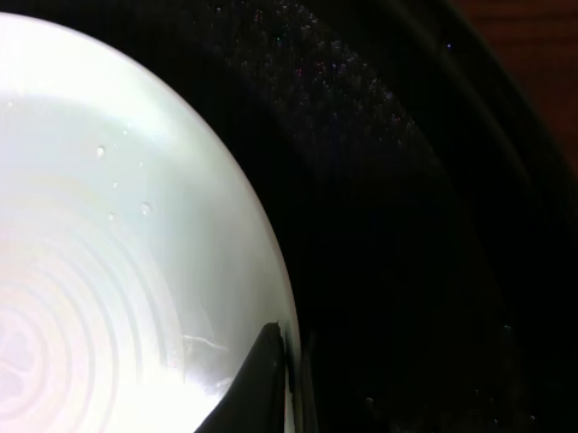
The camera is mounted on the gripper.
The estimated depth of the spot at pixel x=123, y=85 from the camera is 0.11 m.
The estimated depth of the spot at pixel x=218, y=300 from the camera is 0.11 m.
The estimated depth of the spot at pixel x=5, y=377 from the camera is 0.12 m.
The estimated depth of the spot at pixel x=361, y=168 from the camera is 0.10 m.
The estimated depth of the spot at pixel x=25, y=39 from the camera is 0.11 m.
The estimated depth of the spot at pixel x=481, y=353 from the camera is 0.10 m.
